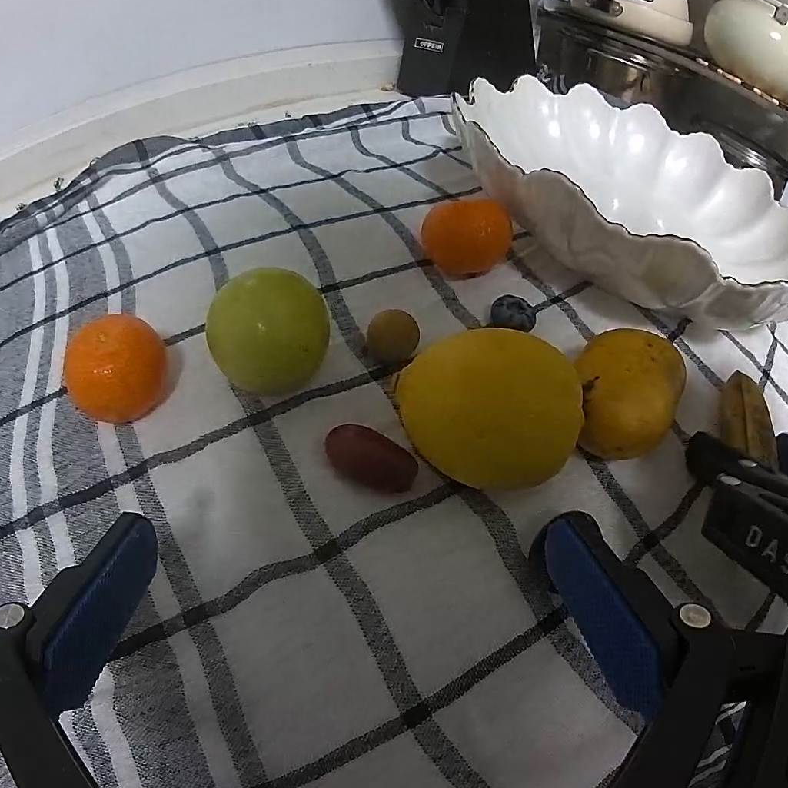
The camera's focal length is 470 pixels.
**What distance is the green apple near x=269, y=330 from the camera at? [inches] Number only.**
6.5

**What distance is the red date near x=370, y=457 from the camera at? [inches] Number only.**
6.2

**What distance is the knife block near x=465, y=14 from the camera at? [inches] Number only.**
14.3

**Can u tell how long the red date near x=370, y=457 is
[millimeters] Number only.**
34

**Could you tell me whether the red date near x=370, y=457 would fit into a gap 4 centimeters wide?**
Yep.

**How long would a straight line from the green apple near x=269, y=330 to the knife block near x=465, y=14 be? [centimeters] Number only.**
43.3

